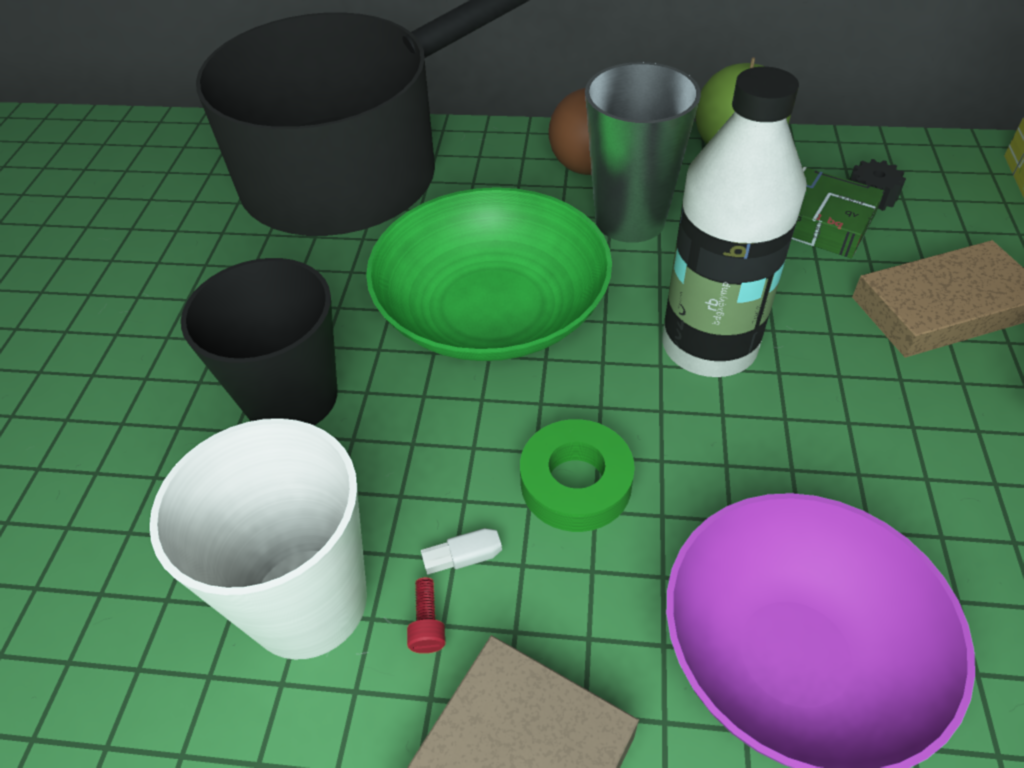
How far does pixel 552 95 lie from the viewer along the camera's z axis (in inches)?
38.89

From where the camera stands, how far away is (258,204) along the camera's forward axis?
617mm

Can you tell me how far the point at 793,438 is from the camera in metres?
0.484

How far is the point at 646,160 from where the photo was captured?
53.9cm

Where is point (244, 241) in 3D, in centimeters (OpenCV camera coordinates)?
(-20.7, -11.0, 62.2)

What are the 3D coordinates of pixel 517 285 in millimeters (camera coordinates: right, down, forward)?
(4, -70, 573)

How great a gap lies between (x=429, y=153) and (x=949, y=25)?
0.622 meters

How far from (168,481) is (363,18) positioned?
0.451m

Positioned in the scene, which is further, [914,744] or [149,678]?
[149,678]

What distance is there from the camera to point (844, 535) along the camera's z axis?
0.409 meters

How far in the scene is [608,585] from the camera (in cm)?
42.7

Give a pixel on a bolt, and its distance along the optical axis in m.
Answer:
(426, 624), 0.397 m

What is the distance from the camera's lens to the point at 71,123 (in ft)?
2.429

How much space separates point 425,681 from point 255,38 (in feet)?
1.705

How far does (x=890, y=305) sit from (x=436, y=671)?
0.364 m

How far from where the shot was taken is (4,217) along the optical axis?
65.3cm

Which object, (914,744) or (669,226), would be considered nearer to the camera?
(914,744)

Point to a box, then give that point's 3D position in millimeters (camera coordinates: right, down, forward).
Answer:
(835, 212), at (234, -124, 582)

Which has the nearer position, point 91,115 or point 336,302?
point 336,302
